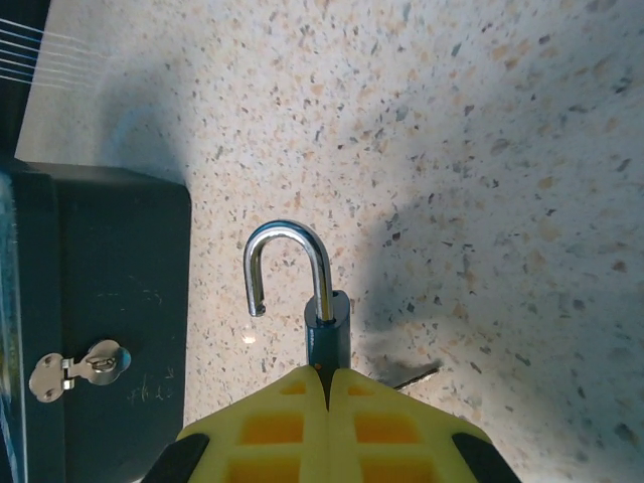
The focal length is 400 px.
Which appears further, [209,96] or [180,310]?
[180,310]

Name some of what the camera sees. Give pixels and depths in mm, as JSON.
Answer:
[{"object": "small silvery-dark metal padlock", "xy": [327, 324], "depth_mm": 97}]

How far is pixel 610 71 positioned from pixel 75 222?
184 millimetres

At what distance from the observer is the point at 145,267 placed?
19.0cm

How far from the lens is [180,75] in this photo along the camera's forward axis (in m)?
0.203

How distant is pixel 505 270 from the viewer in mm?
91

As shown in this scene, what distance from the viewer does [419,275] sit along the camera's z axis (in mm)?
108

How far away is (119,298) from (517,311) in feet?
0.557

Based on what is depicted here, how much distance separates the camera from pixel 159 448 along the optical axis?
218 mm

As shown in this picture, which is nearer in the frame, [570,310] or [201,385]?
[570,310]

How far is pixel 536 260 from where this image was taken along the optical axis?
3.37 inches

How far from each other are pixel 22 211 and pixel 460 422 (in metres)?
0.169

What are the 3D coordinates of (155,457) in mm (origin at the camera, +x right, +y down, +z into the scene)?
(-93, 118, 217)

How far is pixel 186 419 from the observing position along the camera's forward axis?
22.5 cm

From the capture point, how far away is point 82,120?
347 mm

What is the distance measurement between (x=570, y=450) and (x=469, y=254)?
4.7 centimetres

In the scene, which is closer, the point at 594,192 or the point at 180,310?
the point at 594,192

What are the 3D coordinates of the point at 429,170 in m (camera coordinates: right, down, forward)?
(0.028, -0.020, 0.103)
